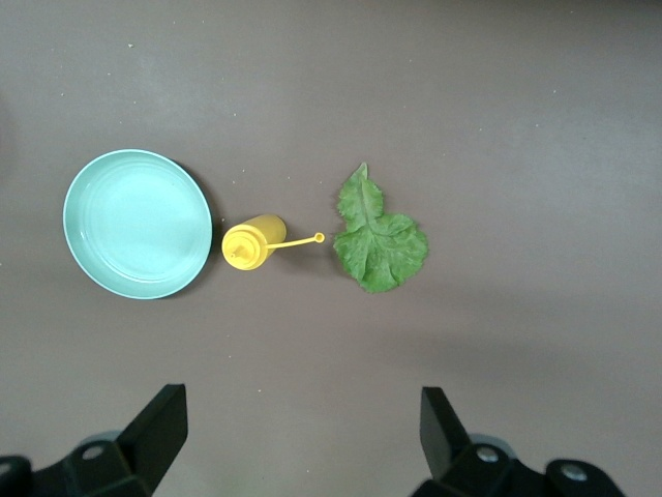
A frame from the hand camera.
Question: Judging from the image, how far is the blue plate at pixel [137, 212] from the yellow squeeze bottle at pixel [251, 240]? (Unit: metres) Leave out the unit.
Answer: 0.239

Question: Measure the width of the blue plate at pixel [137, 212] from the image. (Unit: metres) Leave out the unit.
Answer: 0.195

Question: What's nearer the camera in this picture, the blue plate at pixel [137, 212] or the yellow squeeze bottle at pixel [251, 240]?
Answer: yellow squeeze bottle

